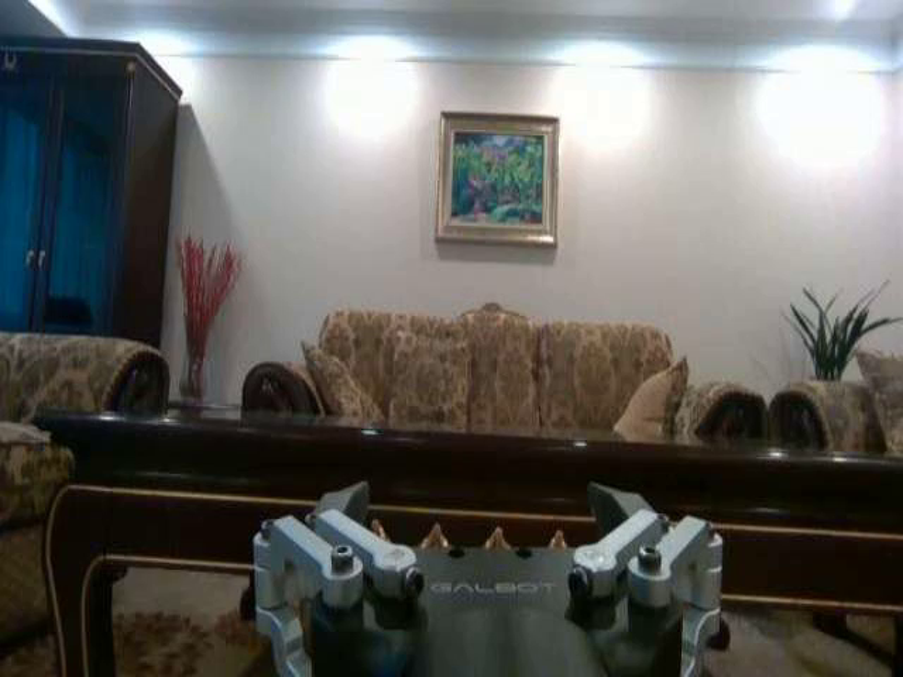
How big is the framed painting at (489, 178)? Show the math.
True span ~ 76.7 cm
Edges: (439, 176), (556, 181)
Span in the image = sqrt((556 - 439)**2 + (181 - 176)**2) = 117 px
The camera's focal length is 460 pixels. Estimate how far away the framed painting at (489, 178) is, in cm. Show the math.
Depth = focal length * true span / span in the image = 460 * 76.7 / 117 = 301.6 cm
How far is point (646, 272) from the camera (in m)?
2.927
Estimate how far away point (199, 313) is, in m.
2.805
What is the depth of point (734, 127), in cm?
300.2
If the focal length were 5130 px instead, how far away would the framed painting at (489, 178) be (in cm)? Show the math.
Depth = focal length * true span / span in the image = 5130 * 76.7 / 117 = 3363.0 cm
